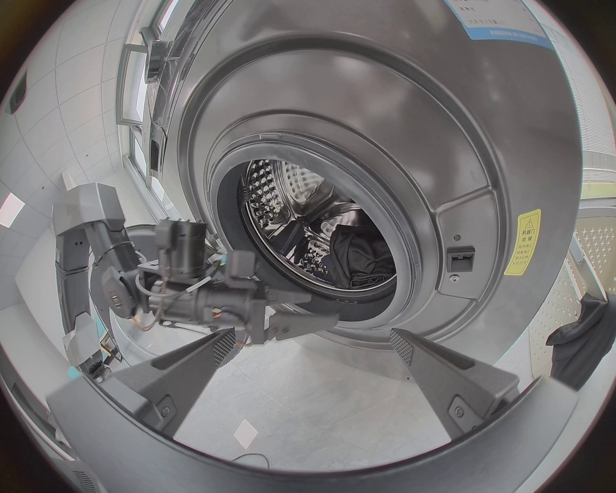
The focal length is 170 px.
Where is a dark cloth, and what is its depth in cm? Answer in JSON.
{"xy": [360, 255], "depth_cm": 32.2}
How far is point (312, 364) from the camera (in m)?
0.527
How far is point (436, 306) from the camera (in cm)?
14.4
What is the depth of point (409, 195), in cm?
9.9
